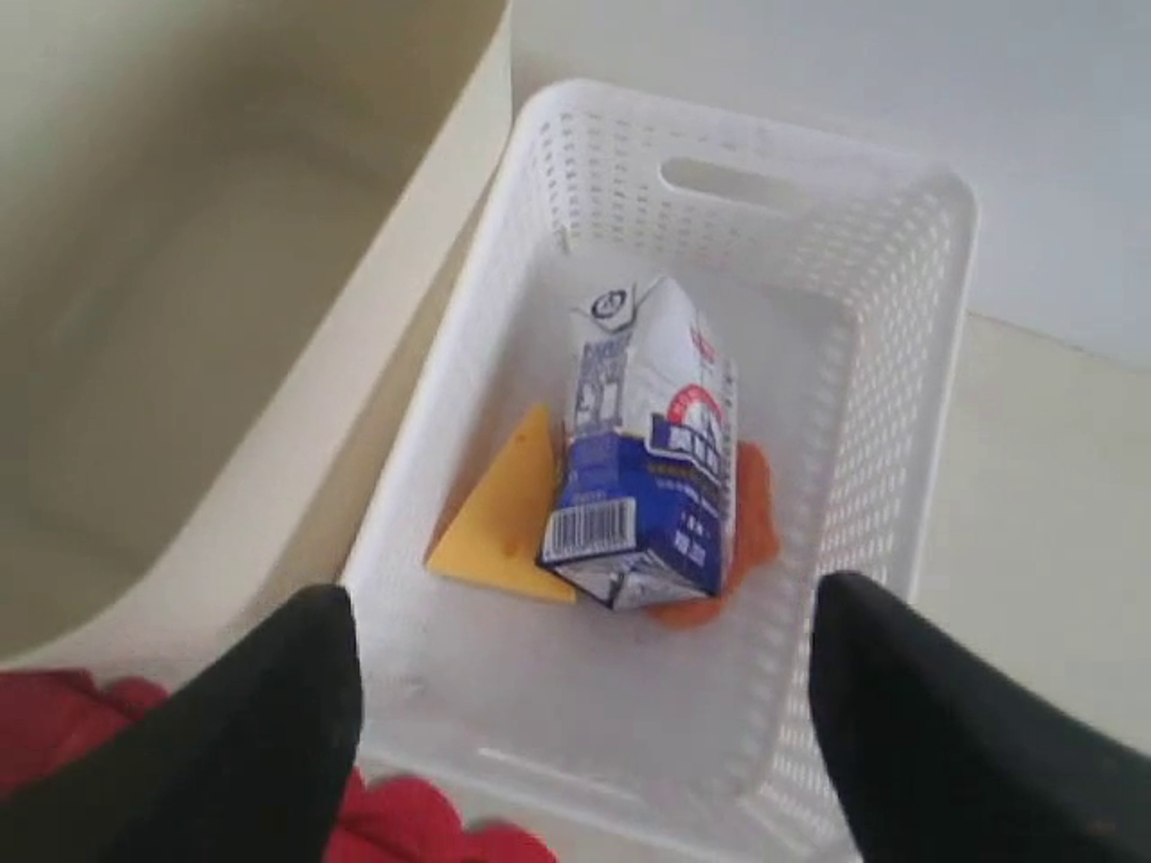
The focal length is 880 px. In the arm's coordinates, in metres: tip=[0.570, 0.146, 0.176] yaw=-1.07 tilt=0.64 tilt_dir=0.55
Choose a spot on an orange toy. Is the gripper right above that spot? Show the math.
Orange toy: at (758, 540)
Where the gripper would land: (584, 653)
Offset right in the image ≈ 0.059 m
Offset up in the image ≈ 0.037 m
Image right, in the arm's axes = (cos(yaw), sin(yaw)) = (cos(-1.07), sin(-1.07)) = (0.480, -0.877)
Image up, in the arm's axes = (-sin(yaw), cos(yaw)) = (0.877, 0.480)
Move = offset right × image right + offset up × image up = 0.059 × (0.480, -0.877) + 0.037 × (0.877, 0.480) = (0.061, -0.034) m
New position = tip + move = (0.570, 0.146) + (0.061, -0.034) = (0.631, 0.112) m
Length of the move = √(0.061² + (-0.034)²) = 0.070 m
Lined up (within 0.02 m)? 0.070 ≥ 0.02, so no
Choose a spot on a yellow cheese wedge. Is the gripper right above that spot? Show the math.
Yellow cheese wedge: at (490, 547)
Where the gripper would land: (584, 653)
Offset right in the image ≈ -0.031 m
Offset up in the image ≈ 0.033 m
Image right, in the arm's axes = (cos(yaw), sin(yaw)) = (cos(-1.07), sin(-1.07)) = (0.480, -0.877)
Image up, in the arm's axes = (-sin(yaw), cos(yaw)) = (0.877, 0.480)
Move = offset right × image right + offset up × image up = -0.031 × (0.480, -0.877) + 0.033 × (0.877, 0.480) = (0.014, 0.043) m
New position = tip + move = (0.570, 0.146) + (0.014, 0.043) = (0.584, 0.189) m
Length of the move = √(0.014² + 0.043²) = 0.045 m
Lined up (within 0.02 m)? 0.045 ≥ 0.02, so no
